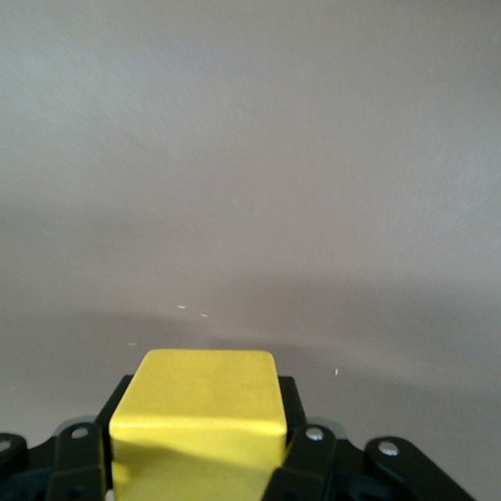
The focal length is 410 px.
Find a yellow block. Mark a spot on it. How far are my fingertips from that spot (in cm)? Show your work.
Where the fingertips would meet: pixel (210, 399), depth ≈ 16.4 cm
Yellow block: pixel (198, 420), depth ≈ 10.9 cm
Forward = object depth - fingertip depth = 10.9 - 16.4 = -5.5 cm
Right of the fingertips ≈ 0.0 cm
Down from the fingertips ≈ -1.4 cm
Straight-line distance = √(forward² + right² + down²) = √((-5.5)² + 0.0² + (-1.4)²) = 5.7 cm
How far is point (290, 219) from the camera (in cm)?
20.9
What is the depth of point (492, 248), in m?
0.207
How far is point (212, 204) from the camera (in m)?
0.210
